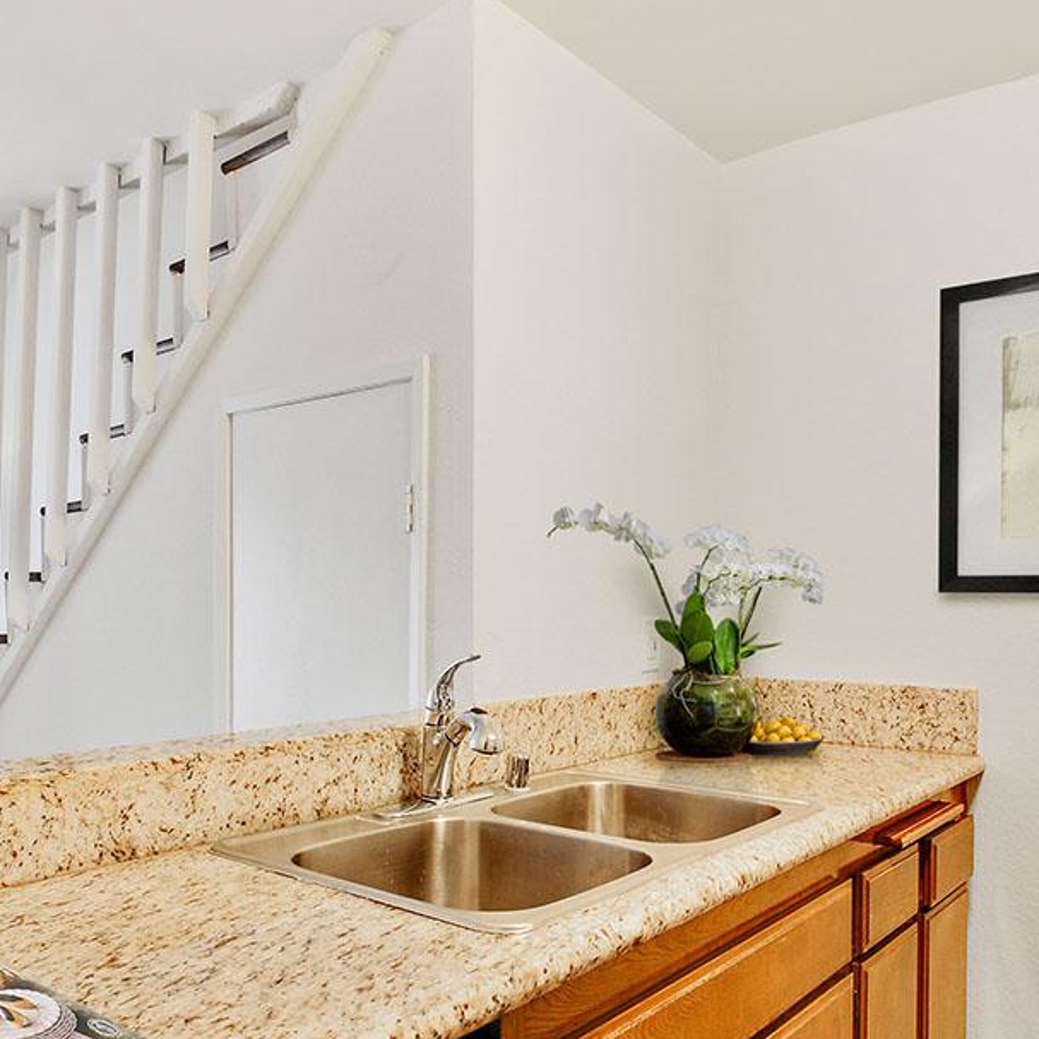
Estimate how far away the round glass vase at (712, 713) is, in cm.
223.4
